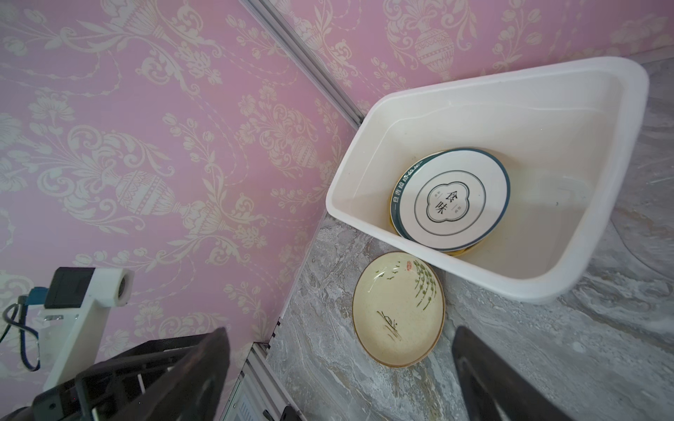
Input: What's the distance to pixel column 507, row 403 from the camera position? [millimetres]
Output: About 65mm.
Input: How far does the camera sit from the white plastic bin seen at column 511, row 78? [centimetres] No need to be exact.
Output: Roughly 28cm from the viewpoint.
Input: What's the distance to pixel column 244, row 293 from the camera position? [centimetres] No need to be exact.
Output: It's roughly 64cm from the lens.
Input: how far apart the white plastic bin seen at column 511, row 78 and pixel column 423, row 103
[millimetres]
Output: It comes to 125mm.
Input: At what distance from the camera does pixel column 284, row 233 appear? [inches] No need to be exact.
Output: Roughly 28in from the viewpoint.
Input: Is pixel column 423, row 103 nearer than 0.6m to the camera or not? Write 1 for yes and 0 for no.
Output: 1
